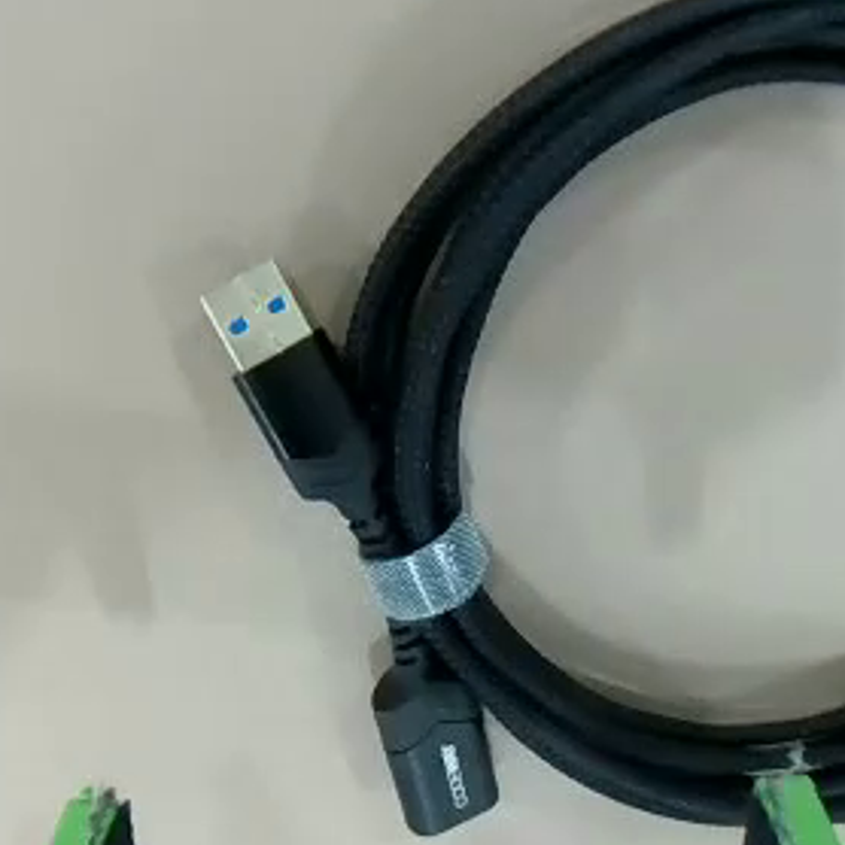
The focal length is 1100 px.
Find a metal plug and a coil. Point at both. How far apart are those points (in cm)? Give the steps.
Metal plug: at (269, 332), depth ≈ 14.7 cm
Coil: at (840, 28), depth ≈ 13.6 cm
Difference in the image plane ≈ 9.0 cm
Depth difference = 14.7 − 13.6 = 1.1 cm
Total distance = √(difference in the image plane² + depth difference²) = √(9.0² + 1.1²) = 9.1 cm
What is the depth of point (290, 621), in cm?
17.8
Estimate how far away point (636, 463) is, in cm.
17.4
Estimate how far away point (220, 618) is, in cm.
17.6
